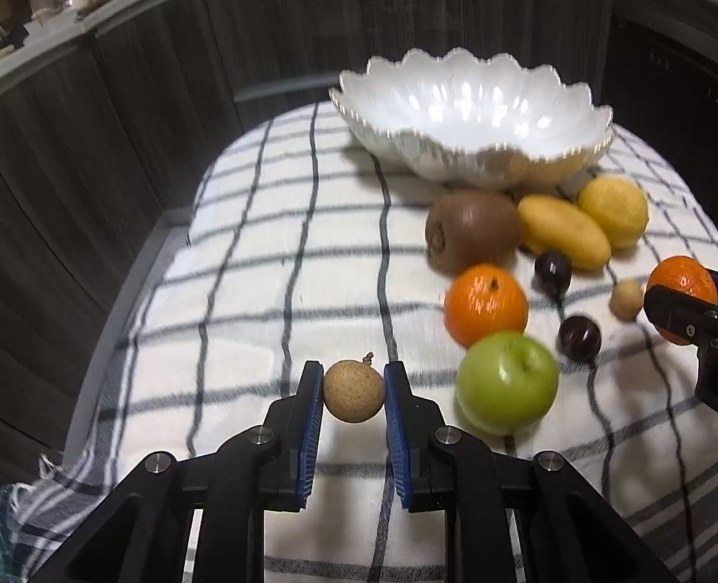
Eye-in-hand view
What is the depth value of the point at column 513, row 303 (meters)?
Answer:
0.163 m or so.
Tell me whether the point at column 463, row 71 is closer to the camera than the point at column 185, row 375. Return a boolean.
Answer:
false
Estimate, in the real 3D scene, the distance from the point at column 463, row 71 to the point at column 537, row 395. In meters, please.
Answer:
Roughly 0.421 m.
